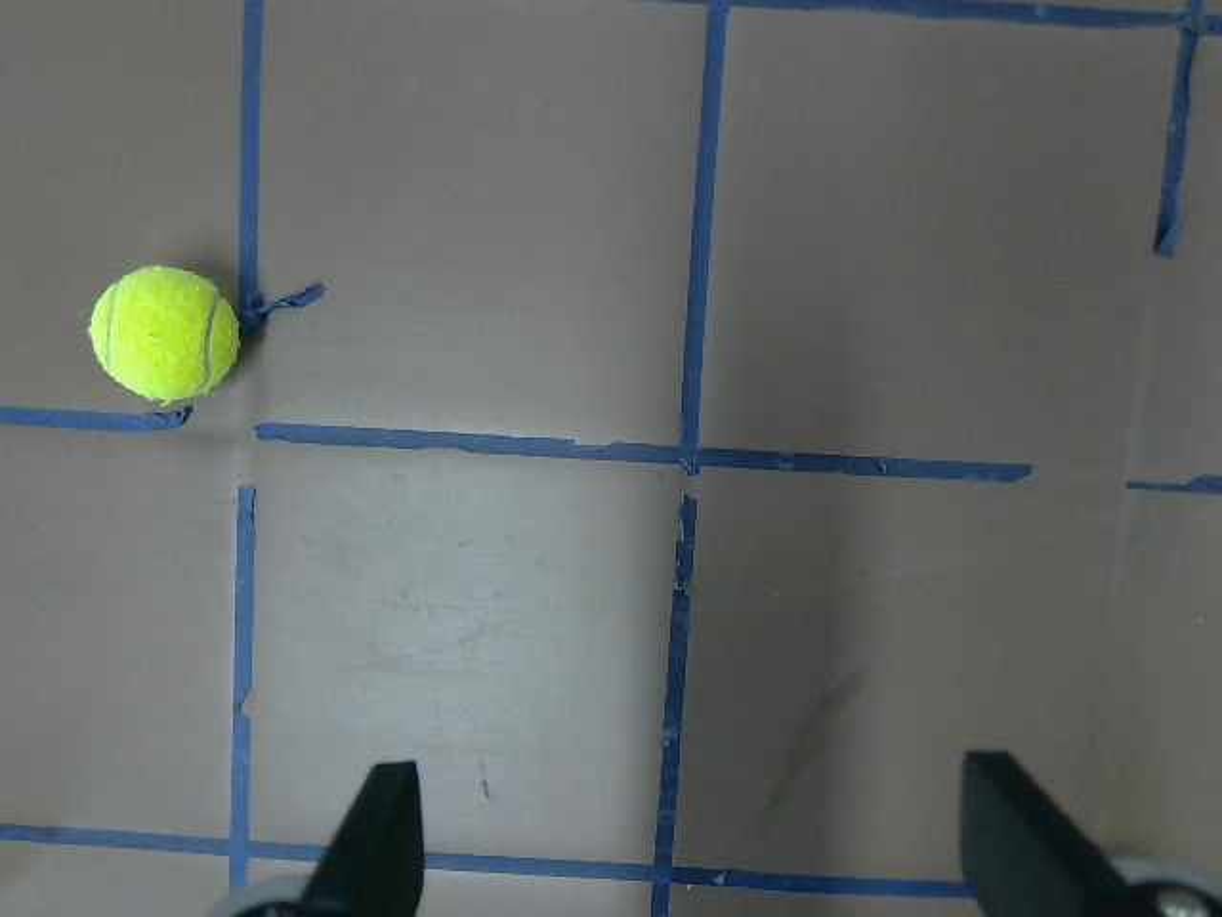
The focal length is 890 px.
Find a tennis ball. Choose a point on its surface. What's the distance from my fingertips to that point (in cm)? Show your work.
Where the fingertips would meet: pixel (684, 779), depth: about 16.0 cm
Tennis ball: pixel (163, 335), depth: about 41.5 cm
Forward = object depth - fingertip depth = 41.5 - 16.0 = 25.5 cm
Right of the fingertips: about -22.5 cm
Down from the fingertips: about -11.7 cm
Straight-line distance = sqrt(forward^2 + right^2 + down^2) = sqrt(25.5^2 + (-22.5)^2 + (-11.7)^2) = 36.0 cm
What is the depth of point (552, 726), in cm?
49.3
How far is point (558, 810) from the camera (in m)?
0.497
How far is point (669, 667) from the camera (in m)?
0.489
